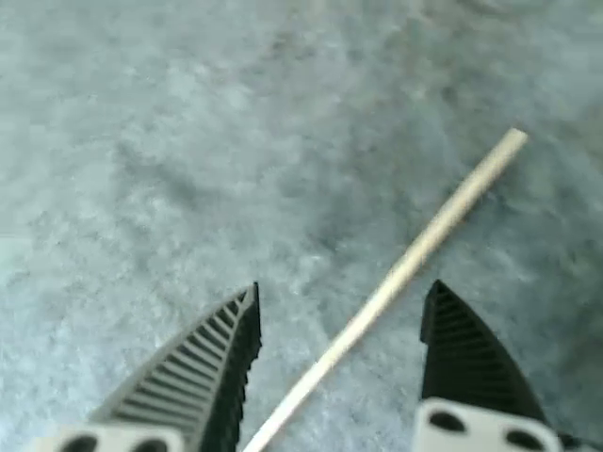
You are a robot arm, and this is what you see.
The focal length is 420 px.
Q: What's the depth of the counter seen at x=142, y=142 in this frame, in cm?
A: 22.5
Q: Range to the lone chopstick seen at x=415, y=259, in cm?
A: 17.7
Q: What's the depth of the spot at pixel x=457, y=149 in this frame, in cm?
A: 17.2
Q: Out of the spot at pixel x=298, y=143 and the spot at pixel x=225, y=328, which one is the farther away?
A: spot at pixel x=298, y=143
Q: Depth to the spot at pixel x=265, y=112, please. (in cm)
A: 20.1
